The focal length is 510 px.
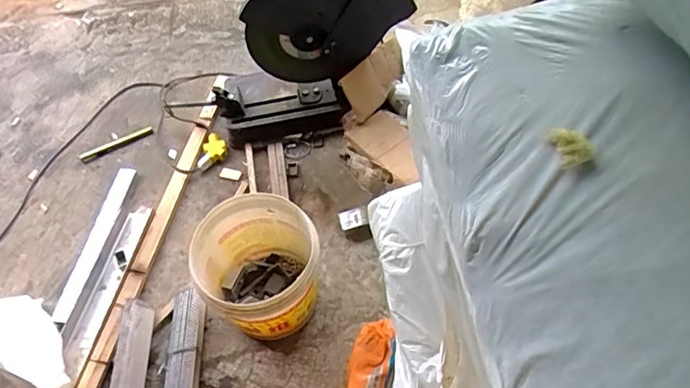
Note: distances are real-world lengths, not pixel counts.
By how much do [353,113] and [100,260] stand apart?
0.84 metres

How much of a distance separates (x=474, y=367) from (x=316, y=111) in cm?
112.7

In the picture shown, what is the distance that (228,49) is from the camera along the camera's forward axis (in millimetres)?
2025

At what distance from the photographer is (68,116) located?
1.88m

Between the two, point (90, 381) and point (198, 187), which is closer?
point (90, 381)

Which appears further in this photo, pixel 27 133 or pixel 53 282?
pixel 27 133

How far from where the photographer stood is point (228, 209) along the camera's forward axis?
116.9 centimetres

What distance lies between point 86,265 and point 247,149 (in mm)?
581

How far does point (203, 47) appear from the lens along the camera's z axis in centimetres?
206.1

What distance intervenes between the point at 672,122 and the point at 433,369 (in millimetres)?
532

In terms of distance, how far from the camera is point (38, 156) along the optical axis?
177.7cm

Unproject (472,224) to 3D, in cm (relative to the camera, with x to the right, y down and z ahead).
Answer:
(14.1, 3.3, 56.3)

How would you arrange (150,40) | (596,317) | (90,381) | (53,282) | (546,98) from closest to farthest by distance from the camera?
(596,317), (546,98), (90,381), (53,282), (150,40)

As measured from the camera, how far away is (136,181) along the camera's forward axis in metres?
1.67

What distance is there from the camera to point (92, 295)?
141.2 cm

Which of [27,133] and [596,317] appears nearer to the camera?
[596,317]

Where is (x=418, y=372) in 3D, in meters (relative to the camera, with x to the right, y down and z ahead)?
(0.129, 0.311, 0.893)

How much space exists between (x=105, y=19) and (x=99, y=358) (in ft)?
5.38

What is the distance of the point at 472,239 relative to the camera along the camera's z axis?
558mm

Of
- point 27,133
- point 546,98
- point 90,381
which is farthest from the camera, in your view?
point 27,133

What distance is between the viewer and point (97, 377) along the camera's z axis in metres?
1.27

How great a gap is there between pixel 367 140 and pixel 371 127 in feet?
0.14

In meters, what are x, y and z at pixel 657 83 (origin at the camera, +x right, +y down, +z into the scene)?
(0.346, -0.122, 0.566)
